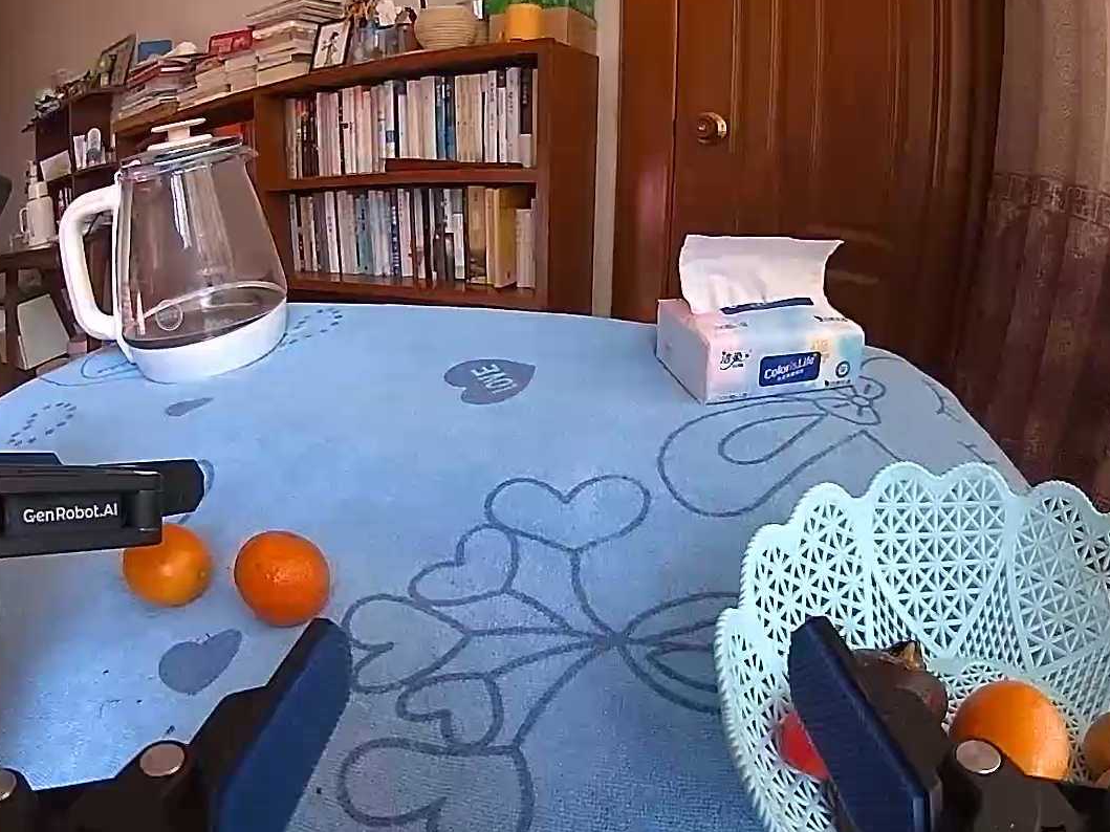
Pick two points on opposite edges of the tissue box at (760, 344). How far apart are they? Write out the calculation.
Physical span ≈ 6.2 cm
Endpoints: (760, 305), (760, 397)
Span in the image = 397 - 305 = 92 px
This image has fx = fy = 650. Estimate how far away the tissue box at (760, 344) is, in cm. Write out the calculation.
Depth = focal length · physical span / span in the image = 650 · 6.2 / 92 = 43.8 cm
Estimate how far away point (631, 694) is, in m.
0.207
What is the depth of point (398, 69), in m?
1.178
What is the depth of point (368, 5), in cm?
116.9
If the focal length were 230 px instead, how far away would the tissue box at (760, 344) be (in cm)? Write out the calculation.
Depth = focal length · physical span / span in the image = 230 · 6.2 / 92 = 15.5 cm
